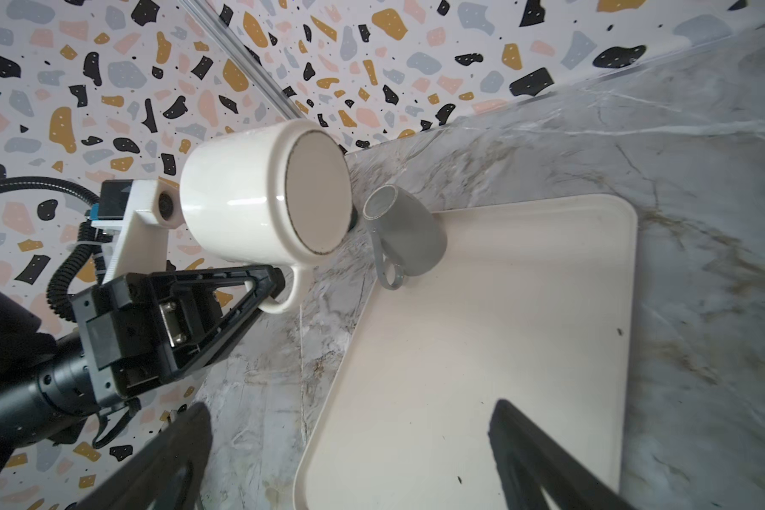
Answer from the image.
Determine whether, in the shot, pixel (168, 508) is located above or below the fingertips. below
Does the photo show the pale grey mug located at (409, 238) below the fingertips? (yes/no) no
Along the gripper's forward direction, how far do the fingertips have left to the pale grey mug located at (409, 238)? 0.253 meters
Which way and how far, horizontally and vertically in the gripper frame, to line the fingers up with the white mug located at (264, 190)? left: 0.044 meters, then up: 0.051 meters
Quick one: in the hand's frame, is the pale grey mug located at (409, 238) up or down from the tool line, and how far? down: 0.050 meters
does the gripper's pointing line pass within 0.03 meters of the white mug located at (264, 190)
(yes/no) no
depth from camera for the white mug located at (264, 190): 0.142 meters
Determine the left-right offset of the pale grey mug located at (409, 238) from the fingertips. right: 0.067 meters
